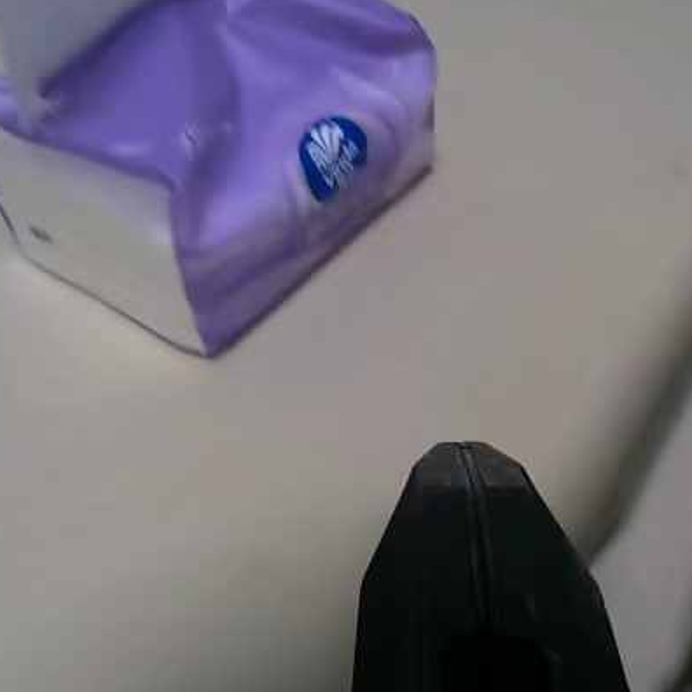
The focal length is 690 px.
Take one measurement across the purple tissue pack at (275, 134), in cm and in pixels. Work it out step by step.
Real size: about 14.0 cm
Endpoints: (20, 244), (434, 66)
Size in pixels = sqrt((434 - 20)^2 + (244 - 66)^2) = 451 px
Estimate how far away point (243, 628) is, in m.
0.144
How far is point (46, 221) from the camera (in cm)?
19.5
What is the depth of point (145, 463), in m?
0.173
